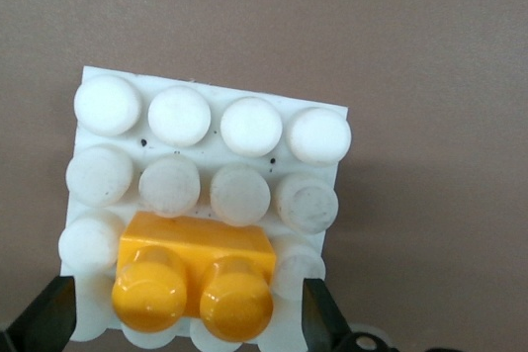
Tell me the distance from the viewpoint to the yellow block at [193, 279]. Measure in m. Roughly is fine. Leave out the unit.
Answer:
0.15
